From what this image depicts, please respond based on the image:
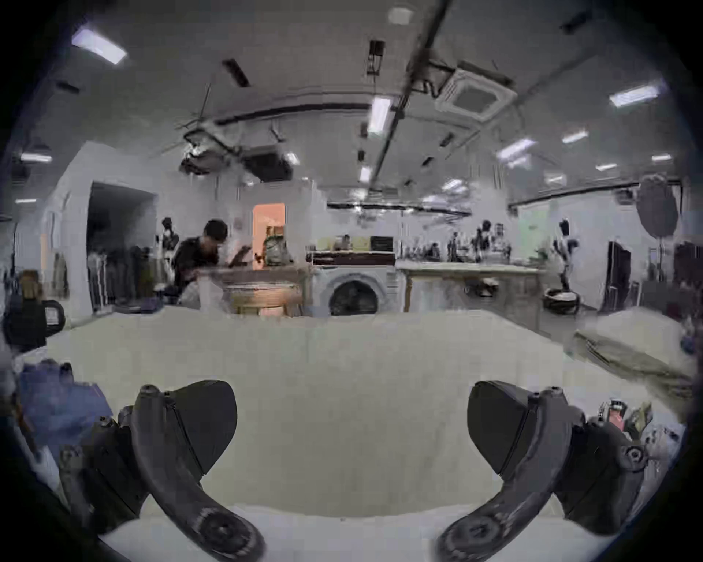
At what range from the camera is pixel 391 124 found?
3759 mm

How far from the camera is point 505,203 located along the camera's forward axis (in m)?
5.326

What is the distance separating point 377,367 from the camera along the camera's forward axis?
1.676 feet

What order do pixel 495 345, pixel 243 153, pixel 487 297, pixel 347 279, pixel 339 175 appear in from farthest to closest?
pixel 339 175 > pixel 243 153 > pixel 487 297 > pixel 347 279 > pixel 495 345

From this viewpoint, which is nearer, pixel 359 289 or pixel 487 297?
pixel 359 289

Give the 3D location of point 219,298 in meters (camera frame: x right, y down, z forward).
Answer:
(-1.096, 0.143, 1.503)

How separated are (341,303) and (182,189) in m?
5.816

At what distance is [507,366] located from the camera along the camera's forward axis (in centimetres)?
43.8

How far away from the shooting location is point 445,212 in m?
7.887

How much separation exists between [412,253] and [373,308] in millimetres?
7198

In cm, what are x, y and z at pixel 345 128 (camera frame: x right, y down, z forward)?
(-20.5, -531.4, 598.4)

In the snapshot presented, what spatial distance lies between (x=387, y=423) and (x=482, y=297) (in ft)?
14.214

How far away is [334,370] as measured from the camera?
49.8cm

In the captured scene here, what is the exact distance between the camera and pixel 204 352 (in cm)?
51.9

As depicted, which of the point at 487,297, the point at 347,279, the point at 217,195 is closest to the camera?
the point at 347,279

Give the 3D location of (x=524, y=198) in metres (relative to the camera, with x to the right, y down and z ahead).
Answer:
(6.451, -3.096, 5.586)

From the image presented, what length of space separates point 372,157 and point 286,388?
8740mm

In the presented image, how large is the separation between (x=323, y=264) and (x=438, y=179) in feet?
27.943

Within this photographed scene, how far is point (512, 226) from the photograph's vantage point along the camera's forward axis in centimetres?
534.4

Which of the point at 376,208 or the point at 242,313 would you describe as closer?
the point at 242,313

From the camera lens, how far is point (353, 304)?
155.2 centimetres

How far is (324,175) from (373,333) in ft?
28.446

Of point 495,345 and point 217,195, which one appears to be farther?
point 217,195
